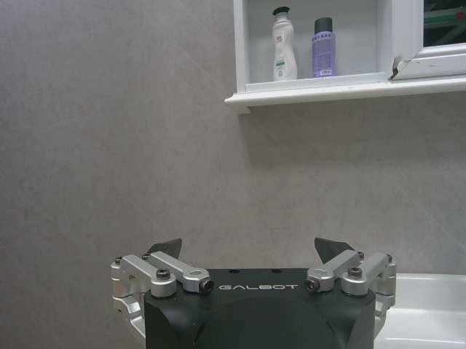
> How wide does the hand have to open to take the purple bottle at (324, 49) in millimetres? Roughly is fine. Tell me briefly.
The width of the purple bottle at (324, 49) is 42 millimetres.
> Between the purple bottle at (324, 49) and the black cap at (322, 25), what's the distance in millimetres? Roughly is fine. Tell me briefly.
Going straight from the purple bottle at (324, 49) to the black cap at (322, 25) covers 48 millimetres.
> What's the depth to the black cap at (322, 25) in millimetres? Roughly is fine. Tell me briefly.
From the viewpoint of this photo, the black cap at (322, 25) is 553 millimetres away.
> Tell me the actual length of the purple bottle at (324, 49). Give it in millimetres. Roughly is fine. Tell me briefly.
Measured along its longest side, the purple bottle at (324, 49) is about 114 millimetres.
